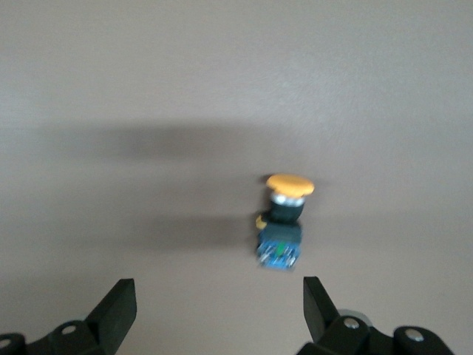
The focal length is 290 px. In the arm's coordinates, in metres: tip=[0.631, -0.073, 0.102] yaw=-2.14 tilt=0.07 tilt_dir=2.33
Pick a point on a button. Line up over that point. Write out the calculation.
Button: pixel (285, 222)
Going straight down, the gripper lands at: (227, 225)
Error right in the image: about 0.050 m
Error up in the image: about 0.008 m
Image right, in the arm's axes = (cos(yaw), sin(yaw)) = (cos(-2.14), sin(-2.14)) = (-0.539, -0.842)
Image up, in the arm's axes = (-sin(yaw), cos(yaw)) = (0.842, -0.539)
Move = error right * image right + error up * image up = 0.050 * (-0.539, -0.842) + 0.008 * (0.842, -0.539) = (-0.020, -0.046) m
Target = tip + move = (0.631, -0.073) + (-0.020, -0.046) = (0.611, -0.119) m
Distance to move = sqrt((-0.020)^2 + (-0.046)^2) = 0.050 m
Lined up already (within 0.02 m)? 0.050 >= 0.02, so no
